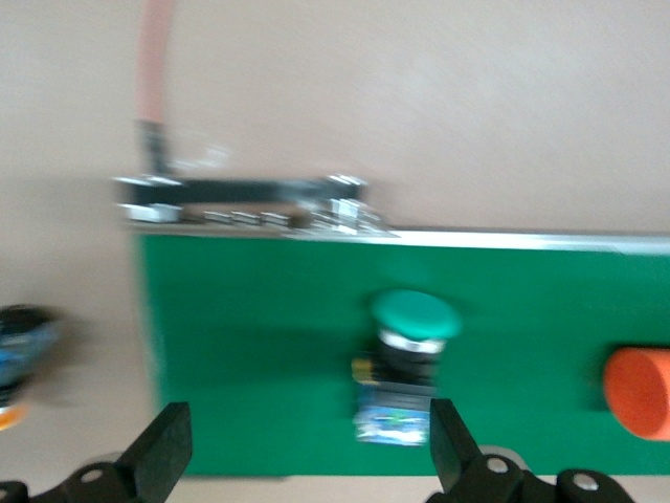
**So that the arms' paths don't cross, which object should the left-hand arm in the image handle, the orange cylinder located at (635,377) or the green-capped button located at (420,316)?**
the green-capped button

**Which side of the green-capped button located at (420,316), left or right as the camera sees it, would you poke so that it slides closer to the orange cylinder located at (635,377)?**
left

